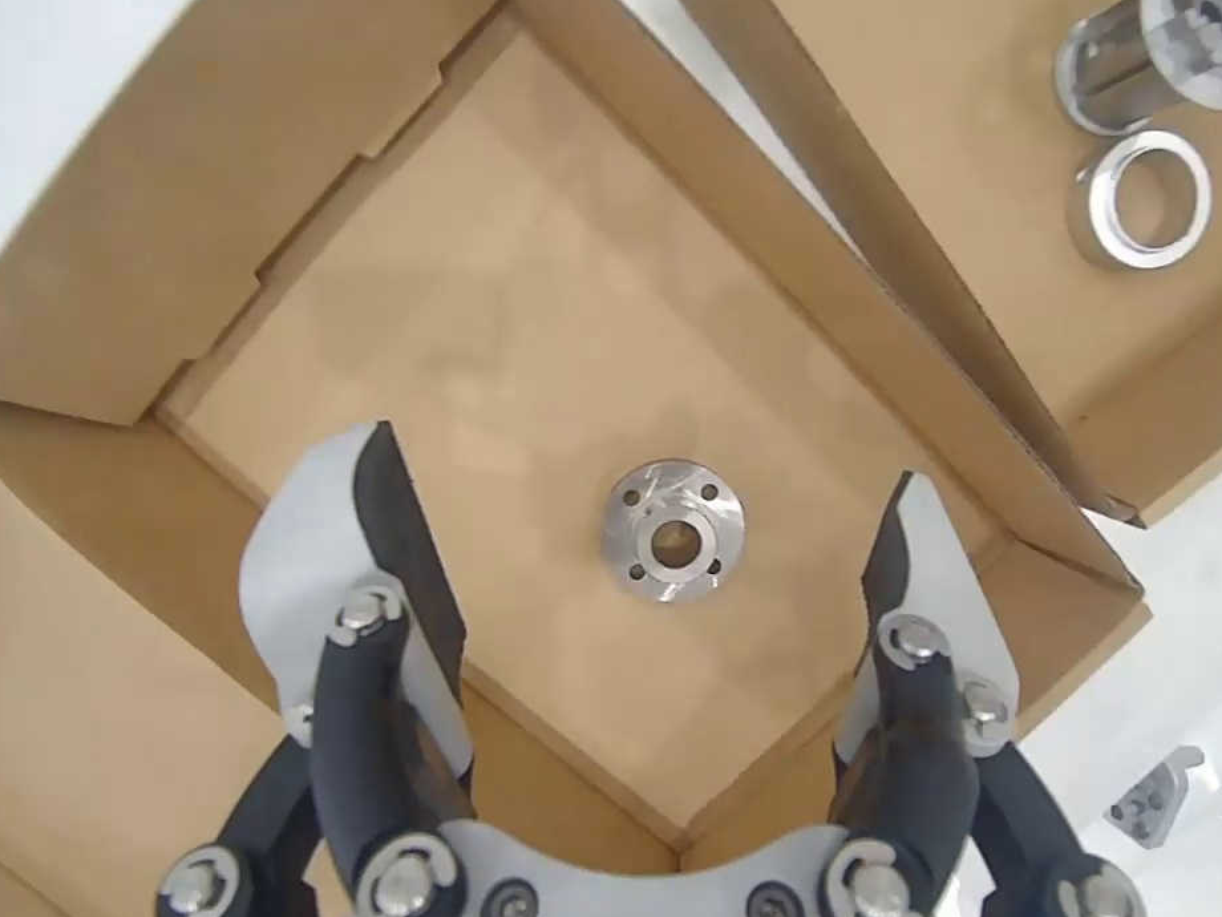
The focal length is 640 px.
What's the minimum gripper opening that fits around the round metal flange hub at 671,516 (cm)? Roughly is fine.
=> I'd say 5 centimeters.
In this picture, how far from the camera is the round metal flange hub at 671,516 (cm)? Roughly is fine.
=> 25 centimeters from the camera.
